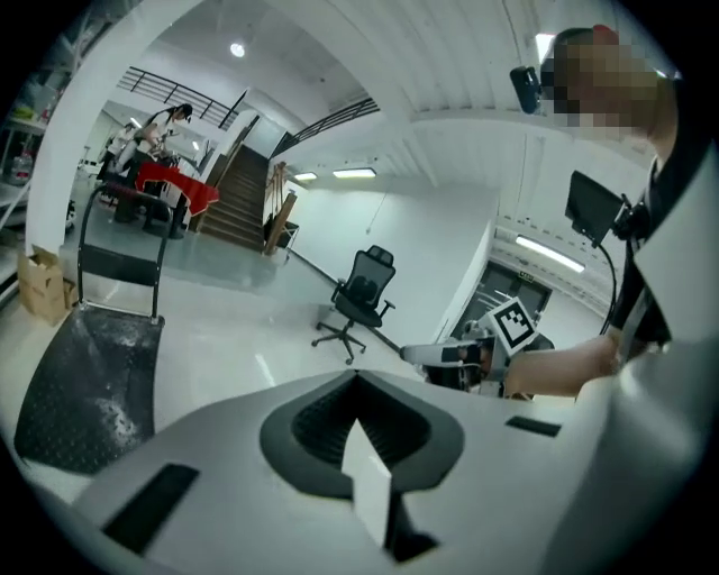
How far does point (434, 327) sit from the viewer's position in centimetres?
212.3

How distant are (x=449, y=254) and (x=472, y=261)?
12.45 inches

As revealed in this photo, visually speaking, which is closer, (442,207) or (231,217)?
(442,207)

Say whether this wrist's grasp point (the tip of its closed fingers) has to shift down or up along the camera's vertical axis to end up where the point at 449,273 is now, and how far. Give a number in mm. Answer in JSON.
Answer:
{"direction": "up", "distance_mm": 240}

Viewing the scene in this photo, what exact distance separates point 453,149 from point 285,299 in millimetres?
2722

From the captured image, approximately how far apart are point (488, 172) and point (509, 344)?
2.681 metres

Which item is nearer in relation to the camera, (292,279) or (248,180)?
(292,279)

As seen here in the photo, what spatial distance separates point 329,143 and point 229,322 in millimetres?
3169

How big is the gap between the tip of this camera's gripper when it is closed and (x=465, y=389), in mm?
191

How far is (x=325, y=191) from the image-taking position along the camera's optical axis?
4.215 meters

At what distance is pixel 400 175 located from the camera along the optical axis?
9.467ft

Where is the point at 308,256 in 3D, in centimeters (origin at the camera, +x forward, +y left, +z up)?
(414.9, 123.7, 77.5)

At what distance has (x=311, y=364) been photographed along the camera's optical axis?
4.304 ft

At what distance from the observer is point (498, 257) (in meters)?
3.398

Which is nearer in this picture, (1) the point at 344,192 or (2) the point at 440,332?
(2) the point at 440,332

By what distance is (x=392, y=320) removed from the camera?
2.489 metres

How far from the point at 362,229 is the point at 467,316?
11.422 feet

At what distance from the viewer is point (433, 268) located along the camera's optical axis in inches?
89.17

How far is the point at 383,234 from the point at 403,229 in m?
0.382

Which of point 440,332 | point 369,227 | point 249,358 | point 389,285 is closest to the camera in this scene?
point 249,358

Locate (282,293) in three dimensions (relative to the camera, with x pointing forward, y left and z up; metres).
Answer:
(1.715, 0.795, -0.068)

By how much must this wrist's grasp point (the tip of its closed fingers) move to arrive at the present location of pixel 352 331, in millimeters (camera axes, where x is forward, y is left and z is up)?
(2192, 81, -566)

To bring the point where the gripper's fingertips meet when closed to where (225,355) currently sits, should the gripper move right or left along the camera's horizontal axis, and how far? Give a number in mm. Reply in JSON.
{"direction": "left", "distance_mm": 888}

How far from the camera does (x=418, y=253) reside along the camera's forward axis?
7.989ft

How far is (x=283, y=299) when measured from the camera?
1587 mm

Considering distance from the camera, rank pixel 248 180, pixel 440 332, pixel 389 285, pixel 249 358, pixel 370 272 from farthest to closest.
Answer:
1. pixel 248 180
2. pixel 389 285
3. pixel 440 332
4. pixel 370 272
5. pixel 249 358

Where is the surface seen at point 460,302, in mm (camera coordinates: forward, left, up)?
(2576, -1713, -258)
